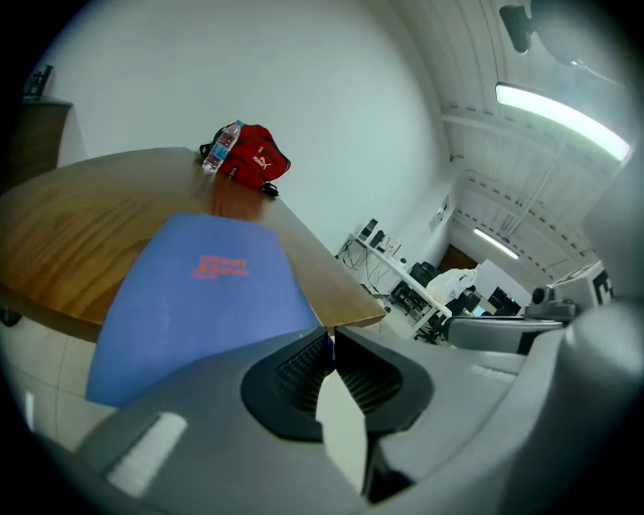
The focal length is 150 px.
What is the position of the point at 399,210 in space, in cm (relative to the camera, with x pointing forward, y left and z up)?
(184.0, -97.6, 59.1)

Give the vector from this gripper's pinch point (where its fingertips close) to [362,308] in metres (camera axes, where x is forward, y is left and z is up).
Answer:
(0.143, -0.057, -0.039)

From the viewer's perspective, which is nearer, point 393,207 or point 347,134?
point 347,134

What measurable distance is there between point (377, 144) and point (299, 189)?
804mm

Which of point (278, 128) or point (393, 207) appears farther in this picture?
point (393, 207)

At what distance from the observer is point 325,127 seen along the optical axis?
83.4 cm

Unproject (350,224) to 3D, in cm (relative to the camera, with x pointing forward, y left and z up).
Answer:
(151.2, -25.3, 31.3)

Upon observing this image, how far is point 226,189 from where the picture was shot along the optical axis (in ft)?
1.220

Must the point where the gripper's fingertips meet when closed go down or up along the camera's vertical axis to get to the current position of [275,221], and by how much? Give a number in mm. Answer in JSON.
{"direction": "up", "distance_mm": 143}

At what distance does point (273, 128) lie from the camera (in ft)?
2.299

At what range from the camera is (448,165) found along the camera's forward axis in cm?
190.4

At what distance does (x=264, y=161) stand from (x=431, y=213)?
2365mm

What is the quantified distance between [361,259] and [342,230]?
44.9cm

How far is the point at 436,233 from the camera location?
261.2 centimetres

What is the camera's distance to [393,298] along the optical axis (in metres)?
3.106

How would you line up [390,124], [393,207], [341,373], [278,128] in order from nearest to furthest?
1. [341,373]
2. [278,128]
3. [390,124]
4. [393,207]

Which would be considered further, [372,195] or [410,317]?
[410,317]

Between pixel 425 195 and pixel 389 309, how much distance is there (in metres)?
2.000

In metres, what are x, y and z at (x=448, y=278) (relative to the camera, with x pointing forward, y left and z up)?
(1.109, -1.070, -0.198)

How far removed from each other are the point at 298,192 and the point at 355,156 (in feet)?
1.823

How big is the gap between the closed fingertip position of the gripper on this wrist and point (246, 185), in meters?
0.704

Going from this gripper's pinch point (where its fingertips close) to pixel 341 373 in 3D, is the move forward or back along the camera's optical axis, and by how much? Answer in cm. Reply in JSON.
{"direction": "back", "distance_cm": 1.9}

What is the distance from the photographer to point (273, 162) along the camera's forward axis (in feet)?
2.165

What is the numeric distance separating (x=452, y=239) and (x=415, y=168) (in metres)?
4.016

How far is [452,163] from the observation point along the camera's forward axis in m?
1.875

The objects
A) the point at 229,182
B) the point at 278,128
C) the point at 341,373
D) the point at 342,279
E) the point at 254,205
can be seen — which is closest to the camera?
the point at 341,373

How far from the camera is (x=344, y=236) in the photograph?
1568mm
